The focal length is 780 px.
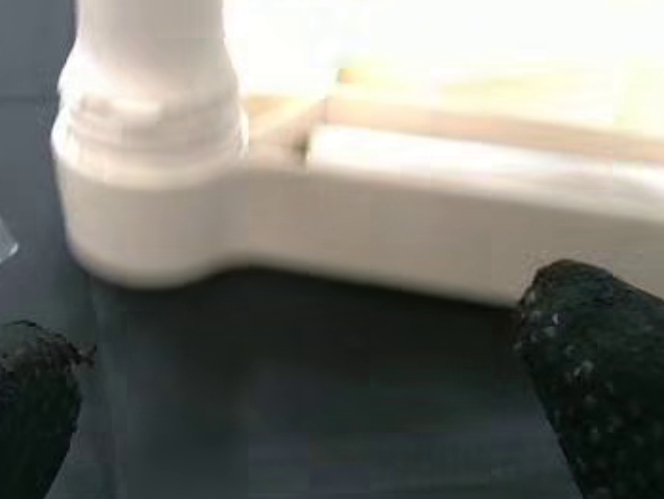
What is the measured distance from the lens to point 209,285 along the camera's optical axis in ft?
0.76

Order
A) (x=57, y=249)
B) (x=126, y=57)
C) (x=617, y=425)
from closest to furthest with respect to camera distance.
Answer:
1. (x=617, y=425)
2. (x=126, y=57)
3. (x=57, y=249)

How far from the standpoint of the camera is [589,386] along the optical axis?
85 millimetres

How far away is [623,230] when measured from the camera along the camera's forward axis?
0.20 metres

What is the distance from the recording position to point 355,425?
0.20m

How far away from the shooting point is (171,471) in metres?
0.18

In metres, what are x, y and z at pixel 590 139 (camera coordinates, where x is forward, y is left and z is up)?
(0.230, -0.072, 0.031)

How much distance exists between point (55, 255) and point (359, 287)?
9.4 centimetres

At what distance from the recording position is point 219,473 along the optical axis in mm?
179

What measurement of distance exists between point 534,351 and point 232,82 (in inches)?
4.98

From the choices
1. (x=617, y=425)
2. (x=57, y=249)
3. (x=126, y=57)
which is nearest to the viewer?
(x=617, y=425)

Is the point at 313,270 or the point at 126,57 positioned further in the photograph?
the point at 313,270

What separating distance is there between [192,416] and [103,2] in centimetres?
10.2

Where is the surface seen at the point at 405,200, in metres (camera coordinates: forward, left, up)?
(0.209, -0.018, 0.013)

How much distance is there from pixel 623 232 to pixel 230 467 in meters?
0.11

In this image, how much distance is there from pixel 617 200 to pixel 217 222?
0.10 metres

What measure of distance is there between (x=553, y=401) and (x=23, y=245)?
188 mm

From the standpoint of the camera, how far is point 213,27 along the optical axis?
0.19m

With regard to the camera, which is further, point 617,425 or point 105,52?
point 105,52

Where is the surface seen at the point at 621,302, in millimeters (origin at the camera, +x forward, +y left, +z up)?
(89, -31, -6)

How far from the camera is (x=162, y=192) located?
199mm

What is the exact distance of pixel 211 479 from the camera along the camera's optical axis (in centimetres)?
17.8
